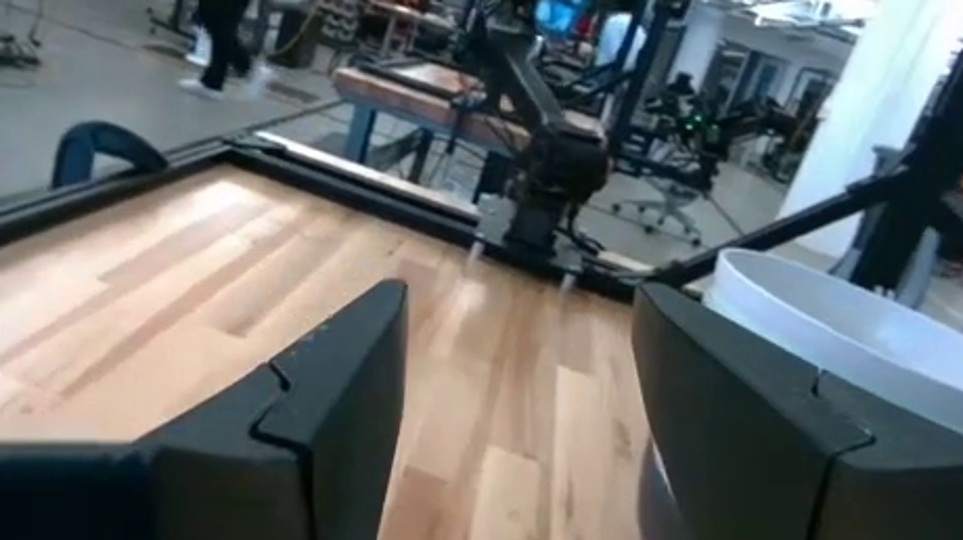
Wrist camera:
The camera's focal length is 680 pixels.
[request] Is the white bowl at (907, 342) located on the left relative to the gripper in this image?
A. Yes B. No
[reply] B. No
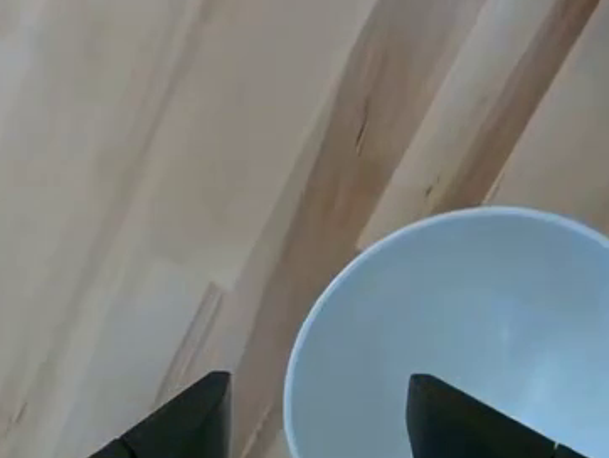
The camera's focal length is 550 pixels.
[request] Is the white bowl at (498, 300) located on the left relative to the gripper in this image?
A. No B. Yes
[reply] A. No
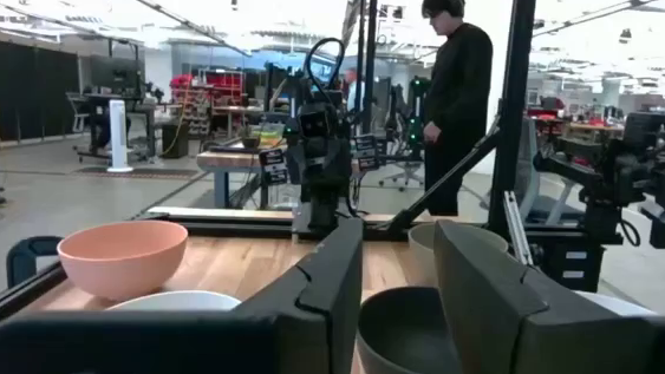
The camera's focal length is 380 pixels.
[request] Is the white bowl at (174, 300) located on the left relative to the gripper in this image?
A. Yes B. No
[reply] A. Yes
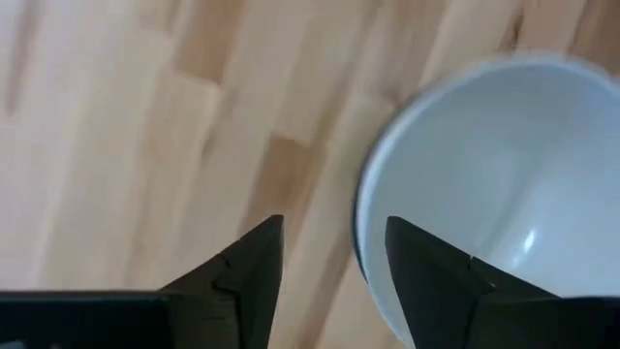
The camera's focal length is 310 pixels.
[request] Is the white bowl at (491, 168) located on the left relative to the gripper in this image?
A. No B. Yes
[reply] A. No
